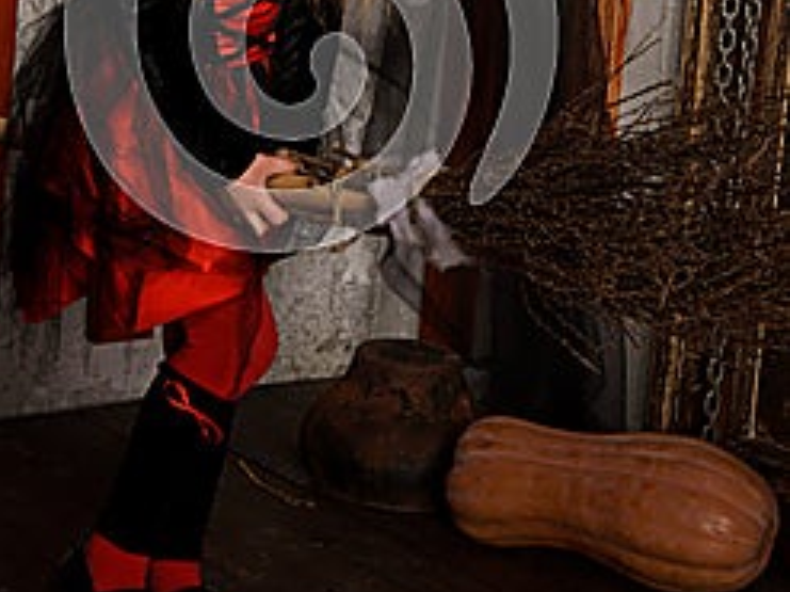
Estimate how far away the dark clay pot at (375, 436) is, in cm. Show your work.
Edge pixels: (302, 421), (471, 421)
Actual size ≈ 24.0 cm
Size in the image = 471 − 302 = 169 px
Focal length ≈ 2050 px
Distance from the camera = focal length × actual size / size in the image = 2050 × 24.0 / 169 = 291.1 cm
